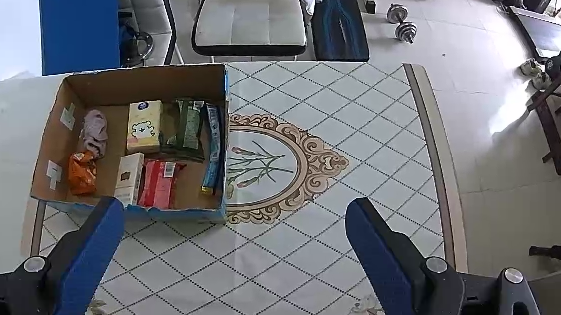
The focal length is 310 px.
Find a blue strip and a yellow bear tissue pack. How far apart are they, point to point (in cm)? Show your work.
Blue strip: pixel (215, 142), depth ~ 53.7 cm
Yellow bear tissue pack: pixel (144, 127), depth ~ 54.4 cm
Gap across the image ~ 13.4 cm
Depth gap = 54.4 - 53.7 = 0.7 cm
Distance = sqrt(gap across the image**2 + depth gap**2) = sqrt(13.4**2 + 0.7**2) = 13.4 cm
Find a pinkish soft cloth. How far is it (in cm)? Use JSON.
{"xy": [96, 130], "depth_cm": 53.9}
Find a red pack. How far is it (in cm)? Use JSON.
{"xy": [159, 183], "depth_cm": 50.1}
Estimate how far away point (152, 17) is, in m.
1.100
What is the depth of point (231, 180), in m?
0.537
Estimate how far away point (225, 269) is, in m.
0.458
